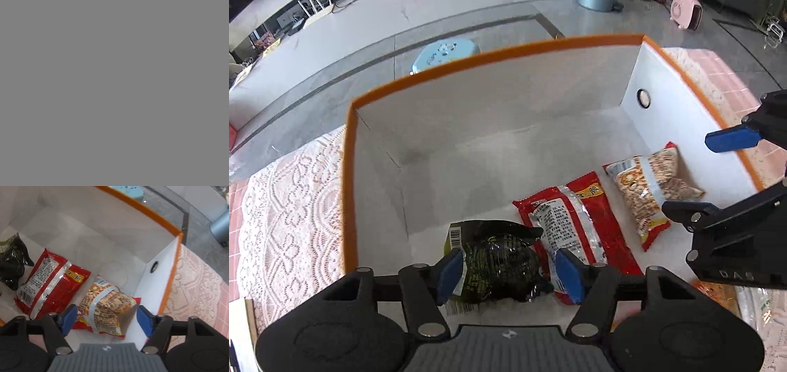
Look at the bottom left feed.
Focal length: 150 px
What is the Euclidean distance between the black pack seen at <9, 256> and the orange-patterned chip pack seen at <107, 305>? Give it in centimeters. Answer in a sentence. That's roughly 15.9 cm.
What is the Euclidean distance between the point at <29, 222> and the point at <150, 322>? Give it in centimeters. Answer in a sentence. That's roughly 27.6 cm.
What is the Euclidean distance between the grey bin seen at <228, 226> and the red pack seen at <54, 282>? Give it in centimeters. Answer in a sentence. That's roughly 144.0 cm.
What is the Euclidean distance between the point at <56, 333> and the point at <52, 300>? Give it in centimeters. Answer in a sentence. That's roughly 13.7 cm.
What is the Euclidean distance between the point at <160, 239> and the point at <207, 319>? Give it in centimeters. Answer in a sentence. That's roughly 23.3 cm.
